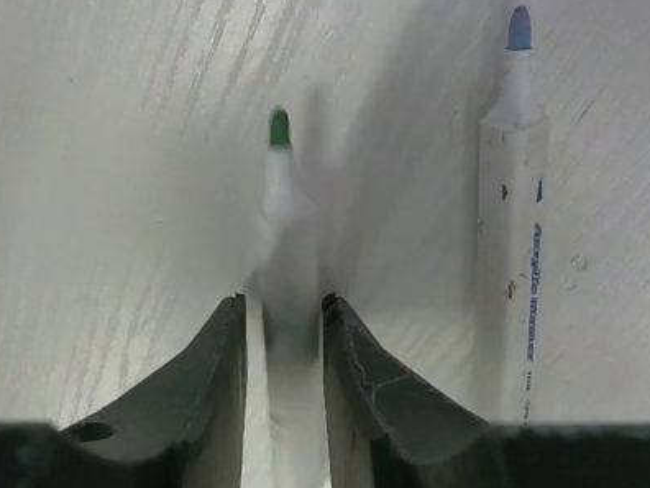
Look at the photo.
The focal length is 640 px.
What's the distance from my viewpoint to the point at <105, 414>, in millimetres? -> 81
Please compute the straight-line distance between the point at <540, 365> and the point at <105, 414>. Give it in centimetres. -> 10.4
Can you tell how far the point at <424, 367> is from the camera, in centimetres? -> 15.5
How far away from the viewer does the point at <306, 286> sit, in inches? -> 5.7
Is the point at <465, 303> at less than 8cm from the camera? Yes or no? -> no
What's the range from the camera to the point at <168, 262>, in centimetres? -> 15.4
